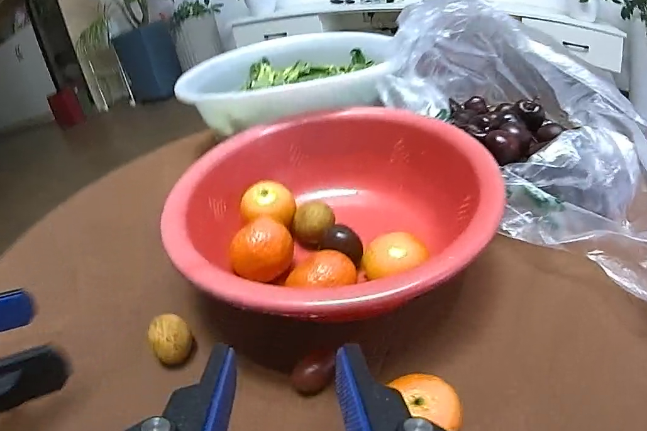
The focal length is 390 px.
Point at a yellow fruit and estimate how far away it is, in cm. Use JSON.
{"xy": [169, 337], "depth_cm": 19.7}
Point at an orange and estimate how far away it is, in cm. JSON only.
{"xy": [431, 399], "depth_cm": 13.5}
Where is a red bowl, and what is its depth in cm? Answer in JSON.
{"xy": [389, 169], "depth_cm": 27.2}
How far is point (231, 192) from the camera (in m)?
0.264
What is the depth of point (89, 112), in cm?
274.3
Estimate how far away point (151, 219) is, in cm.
32.7
